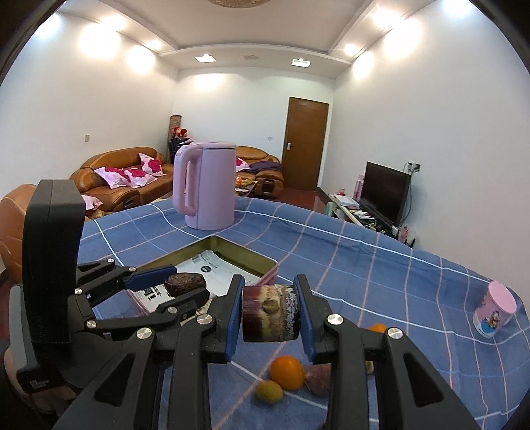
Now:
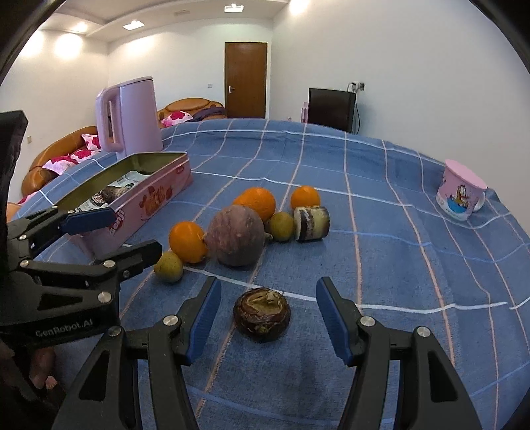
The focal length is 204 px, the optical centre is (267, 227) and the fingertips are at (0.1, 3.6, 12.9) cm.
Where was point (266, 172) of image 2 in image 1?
[342, 289]
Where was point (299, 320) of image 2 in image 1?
out of view
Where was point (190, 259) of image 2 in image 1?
[290, 388]
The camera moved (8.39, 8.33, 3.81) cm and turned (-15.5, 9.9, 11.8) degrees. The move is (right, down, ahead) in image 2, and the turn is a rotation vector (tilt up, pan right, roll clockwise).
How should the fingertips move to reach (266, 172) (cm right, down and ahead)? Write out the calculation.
In image 1: (342, 289)
Lens distortion: too large to triangulate
Depth ≈ 32.7 cm
Right of the camera ≈ -0.1 cm
Down from the camera ≈ -9.2 cm
Offset = (right, down, depth) - fingertips = (-0.1, -9.2, 32.7) - (0.1, 3.6, 12.9) = (-0.2, -12.8, 19.8) cm
Between the fingers? no
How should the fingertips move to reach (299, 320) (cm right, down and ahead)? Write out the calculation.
In image 1: out of view, so can't triangulate
Depth ≈ 13.3 cm
Right of the camera ≈ 2.3 cm
Down from the camera ≈ 6.6 cm
Offset = (right, down, depth) - fingertips = (2.3, 6.6, 13.3) - (0.1, 3.6, 12.9) = (2.2, 3.0, 0.4) cm
Between the fingers? no
